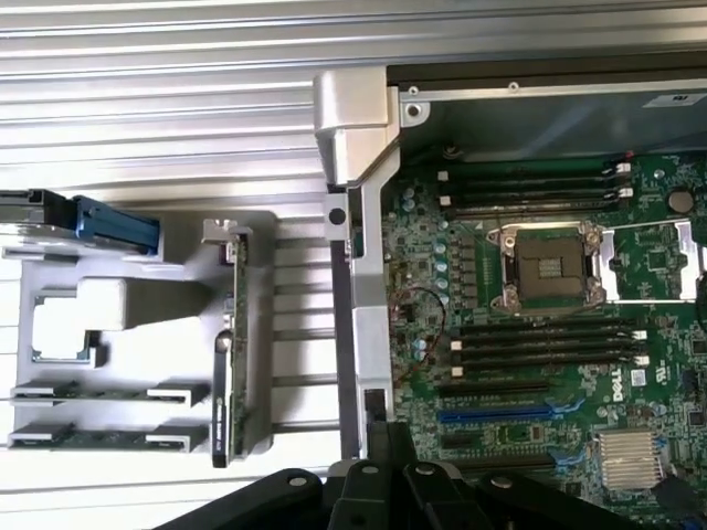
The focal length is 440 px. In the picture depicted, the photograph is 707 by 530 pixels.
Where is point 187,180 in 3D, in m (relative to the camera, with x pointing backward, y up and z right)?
(-0.387, 0.080, -0.148)

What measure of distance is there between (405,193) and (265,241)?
0.13 m

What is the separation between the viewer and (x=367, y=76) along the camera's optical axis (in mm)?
214

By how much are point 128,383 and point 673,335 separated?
46.2 cm

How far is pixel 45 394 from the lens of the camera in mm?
350

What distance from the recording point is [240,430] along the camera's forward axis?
31.6cm

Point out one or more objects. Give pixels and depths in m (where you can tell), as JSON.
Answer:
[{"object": "ram", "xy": [111, 392], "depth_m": 0.366}, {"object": "green expansion card", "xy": [238, 298], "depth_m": 0.300}, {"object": "processor chip", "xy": [61, 331], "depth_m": 0.357}, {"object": "motherboard", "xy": [531, 331], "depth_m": 0.358}, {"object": "grey holder", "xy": [166, 275]}]

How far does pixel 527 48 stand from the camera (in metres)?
0.39

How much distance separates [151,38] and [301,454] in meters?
0.40

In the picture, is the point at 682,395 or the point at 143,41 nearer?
the point at 682,395

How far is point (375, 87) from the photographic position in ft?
0.70

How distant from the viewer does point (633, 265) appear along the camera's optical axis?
0.36 m

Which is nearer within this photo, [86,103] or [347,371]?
[347,371]

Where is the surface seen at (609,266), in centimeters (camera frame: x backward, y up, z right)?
(-35.1, 0.3, 20.9)

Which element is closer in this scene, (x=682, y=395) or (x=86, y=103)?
(x=682, y=395)

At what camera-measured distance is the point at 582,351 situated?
35.7cm

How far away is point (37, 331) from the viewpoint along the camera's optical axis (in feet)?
1.17

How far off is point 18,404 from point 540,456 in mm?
425
